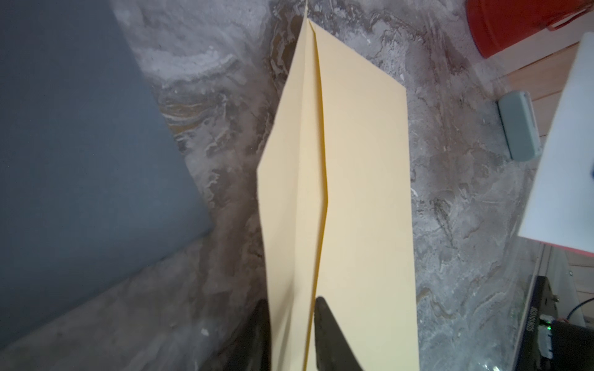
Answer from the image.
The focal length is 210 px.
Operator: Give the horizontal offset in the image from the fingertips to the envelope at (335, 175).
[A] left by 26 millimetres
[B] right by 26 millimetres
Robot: B
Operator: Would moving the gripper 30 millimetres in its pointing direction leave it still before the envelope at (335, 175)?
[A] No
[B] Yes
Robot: B
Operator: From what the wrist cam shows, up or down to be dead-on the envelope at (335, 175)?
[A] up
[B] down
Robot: A
